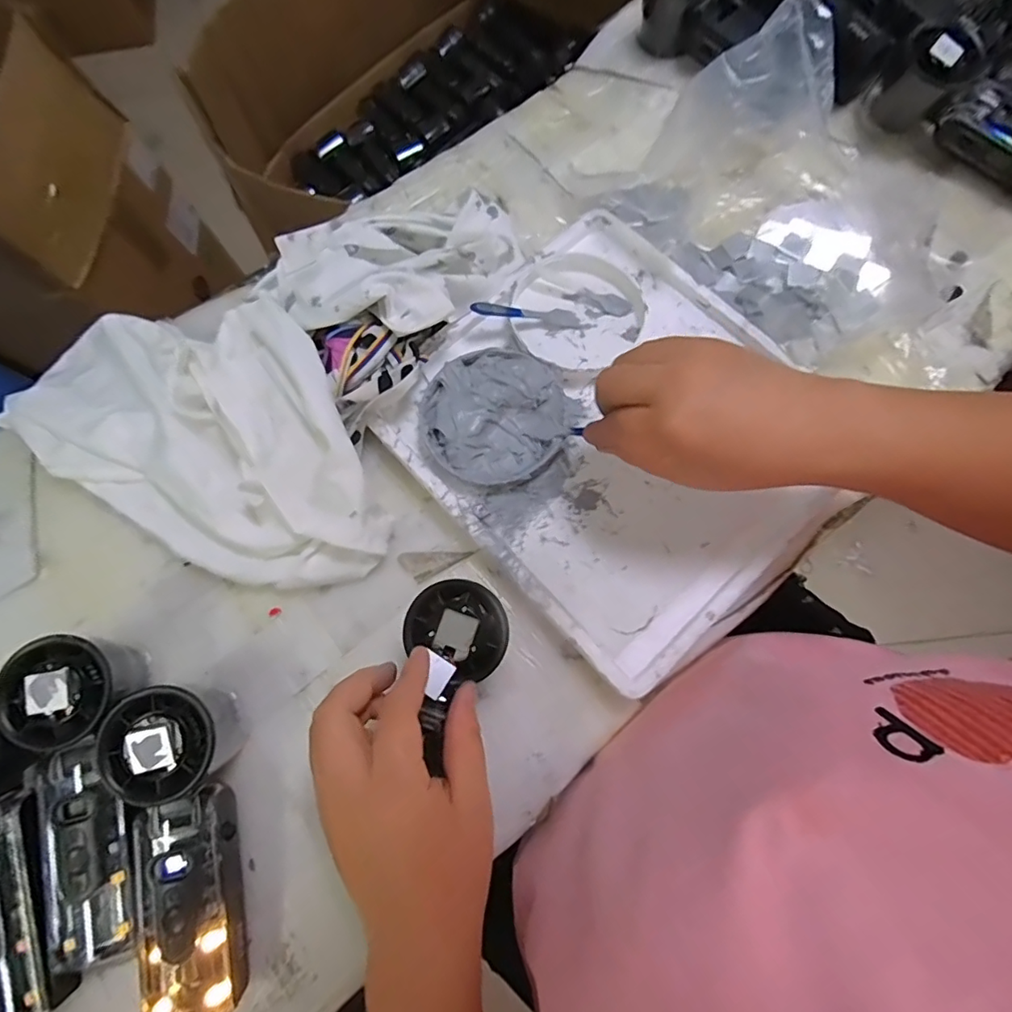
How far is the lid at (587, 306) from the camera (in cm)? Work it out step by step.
Edges: (508, 318), (645, 318)
Real size ≈ 10.1 cm
Size in the image = 645 - 508 = 137 px
Focal length ≈ 520 px
Depth = focal length · real size / size in the image = 520 · 10.1 / 137 = 38.3 cm
